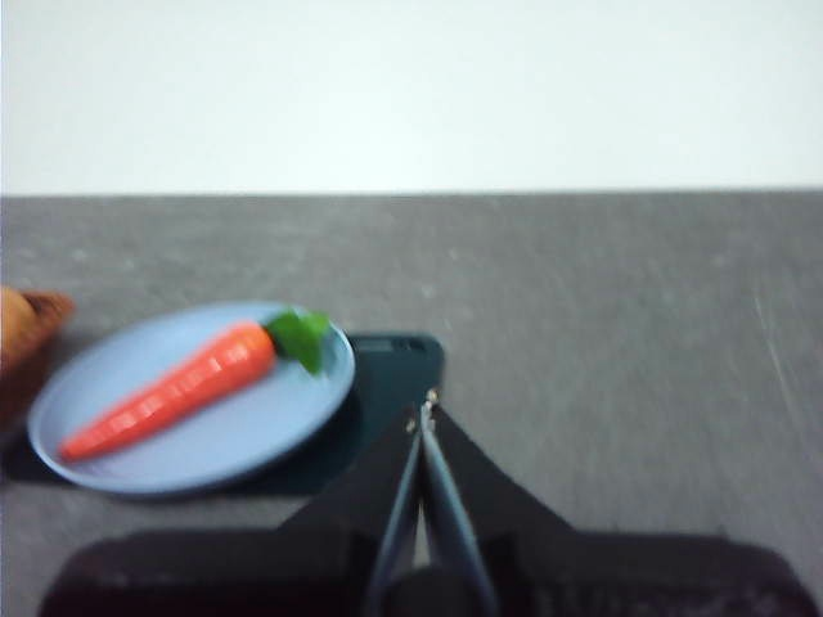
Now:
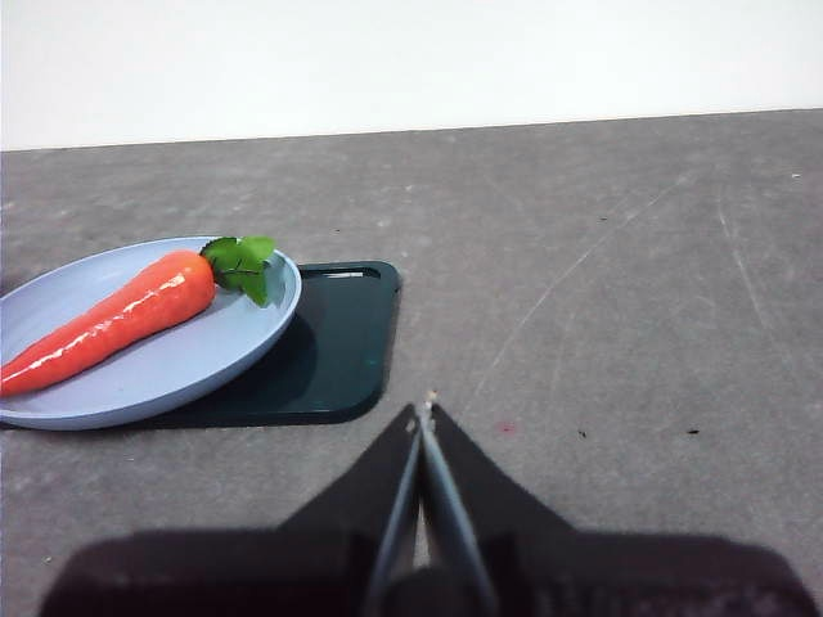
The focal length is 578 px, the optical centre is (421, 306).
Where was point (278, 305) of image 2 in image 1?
[330, 376]
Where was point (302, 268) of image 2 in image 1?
[352, 339]
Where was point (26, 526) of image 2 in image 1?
hidden
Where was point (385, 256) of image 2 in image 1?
[430, 328]
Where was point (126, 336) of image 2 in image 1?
[192, 404]
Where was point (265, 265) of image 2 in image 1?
[321, 339]
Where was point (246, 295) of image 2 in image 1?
[301, 365]
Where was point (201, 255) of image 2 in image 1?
[263, 328]
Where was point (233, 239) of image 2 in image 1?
[293, 314]
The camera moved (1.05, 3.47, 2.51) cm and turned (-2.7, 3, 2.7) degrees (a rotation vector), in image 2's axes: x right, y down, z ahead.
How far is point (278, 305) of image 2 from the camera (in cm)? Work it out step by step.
Same point in image 1: (330, 376)
Lens distortion: small
Corrected for the turn = (330, 376) rotated by (2.7, -3, -2.7) degrees = (302, 354)
Disparity in y = 354 - 305 = 49 px
Pixels from centre = 354 - 306 = 48 px
Depth = (focal length * move down - pixels from centre * move ahead) / disparity = (578 * 3.47 - 48 * 2.51) / 49 = (2005.66 - 120.48) / 49 = 1885.18 / 49 = 38.5 cm
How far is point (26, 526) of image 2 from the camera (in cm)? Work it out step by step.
Same point in image 1: hidden, so can't triangulate
Depth by eye ≈ 26.2 cm
